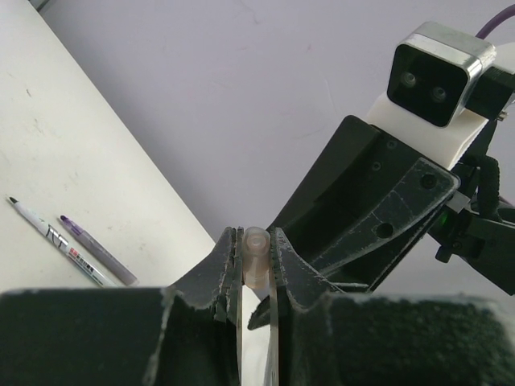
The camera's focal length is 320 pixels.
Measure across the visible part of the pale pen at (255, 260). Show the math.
Real size ≈ 2.6 cm
Opposite edges: (254, 287), (257, 227)
Size in pixels = √((257 - 254)² + (287 - 227)²) = 60 px
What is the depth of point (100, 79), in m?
0.574
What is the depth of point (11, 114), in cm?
34.4
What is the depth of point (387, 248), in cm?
17.5
